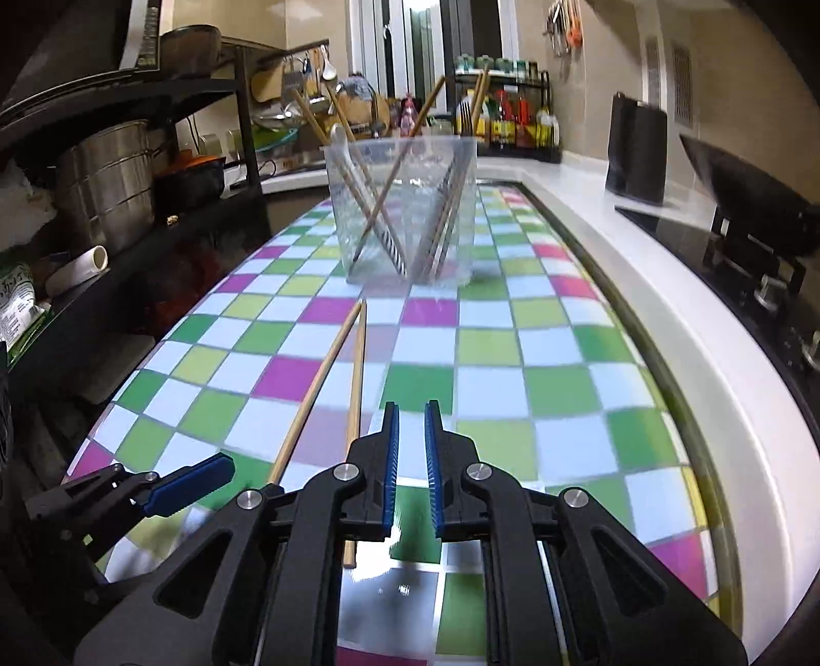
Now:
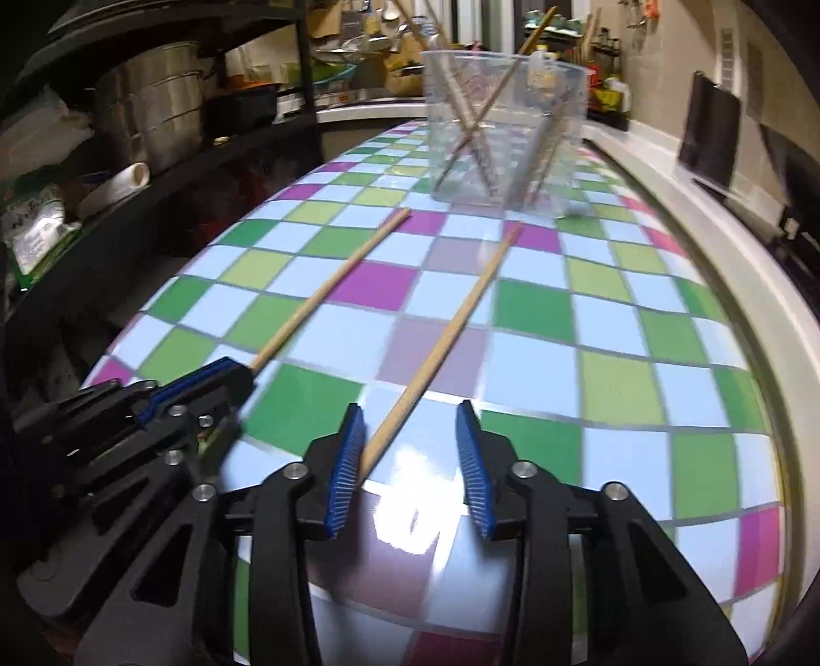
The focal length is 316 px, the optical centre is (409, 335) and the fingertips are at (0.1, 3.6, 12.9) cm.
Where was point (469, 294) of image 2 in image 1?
[363, 382]
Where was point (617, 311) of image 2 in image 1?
[506, 376]
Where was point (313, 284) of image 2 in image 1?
[242, 379]
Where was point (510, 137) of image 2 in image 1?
[411, 214]
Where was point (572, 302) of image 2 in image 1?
[456, 376]
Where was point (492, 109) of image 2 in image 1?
[391, 191]
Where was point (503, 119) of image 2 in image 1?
[405, 195]
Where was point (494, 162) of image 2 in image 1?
[399, 240]
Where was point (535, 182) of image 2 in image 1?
[436, 255]
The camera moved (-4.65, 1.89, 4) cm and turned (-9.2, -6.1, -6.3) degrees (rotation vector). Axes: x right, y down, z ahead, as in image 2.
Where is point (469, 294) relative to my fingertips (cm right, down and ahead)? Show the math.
Same point in image 1: (363, 382)
Lens distortion: small
Without the rotation = (363, 382) rotated by (9.2, 6.1, 6.3) degrees = (395, 327)
Shift in x = 395 - 469 = -74 px
Pixels from centre = 395 - 409 = -14 px
Depth = (focal length × move right - pixels from centre × move ahead) / shift = (316 × (-4.65) - (-14) × 4) / (-74) = (-1469.4 - (-56)) / (-74) = -1413.4 / (-74) = 19.1 cm
Right of the camera = (x - centre x) × depth / focal length = (469 - 409) × 19.1 / 316 = 3.6 cm
Down from the camera = (y - centre y) × depth / focal length = (294 - 335) × 19.1 / 316 = -2.5 cm
Offset = (right, down, depth) - fingertips = (3.6, -2.5, 19.1) - (0.1, 3.6, 12.9) = (3.5, -6.1, 6.2) cm
Would closing now pinch that exact spot? no
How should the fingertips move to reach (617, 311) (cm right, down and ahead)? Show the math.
Same point in image 1: (506, 376)
Lens distortion: too large to triangulate
Depth ≈ 17.3 cm
Right of the camera ≈ 13.5 cm
Down from the camera ≈ -1.6 cm
Offset = (right, down, depth) - fingertips = (13.5, -1.6, 17.3) - (0.1, 3.6, 12.9) = (13.4, -5.2, 4.4) cm
Would closing now pinch that exact spot? no
